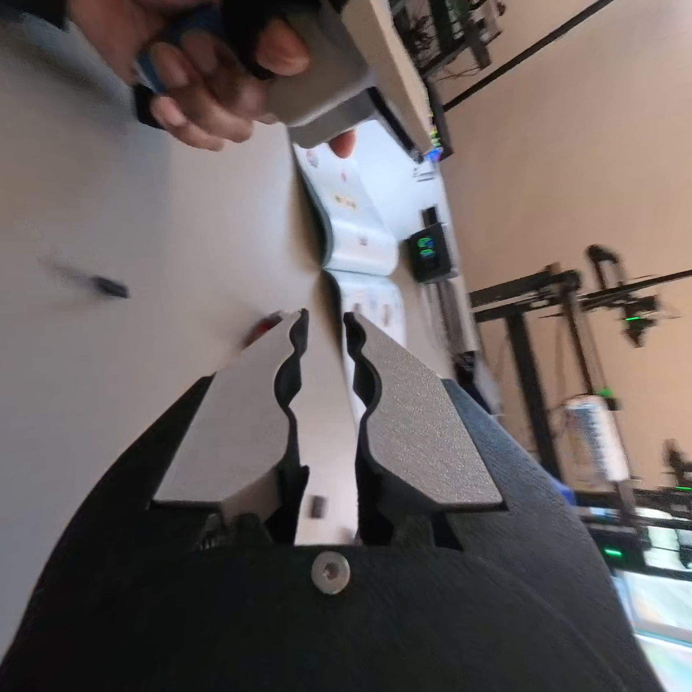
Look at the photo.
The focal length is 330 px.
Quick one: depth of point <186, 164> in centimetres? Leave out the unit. 22.5
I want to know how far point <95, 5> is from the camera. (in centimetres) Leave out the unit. 15.4
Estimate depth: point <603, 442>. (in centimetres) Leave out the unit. 128.6
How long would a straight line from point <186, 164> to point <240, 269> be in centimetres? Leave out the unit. 7.8
